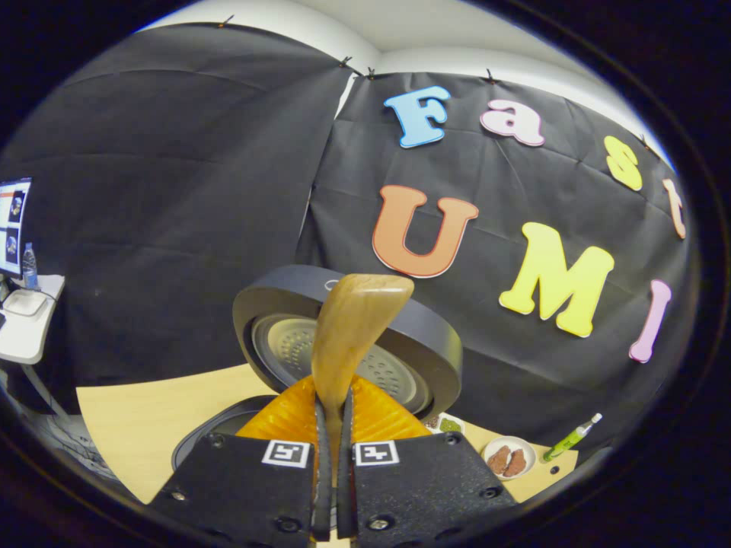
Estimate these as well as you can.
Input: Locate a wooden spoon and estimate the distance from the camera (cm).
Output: x=348, y=336, 9.5 centimetres
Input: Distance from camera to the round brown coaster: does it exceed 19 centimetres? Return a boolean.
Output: There isn't a round brown coaster in this view.
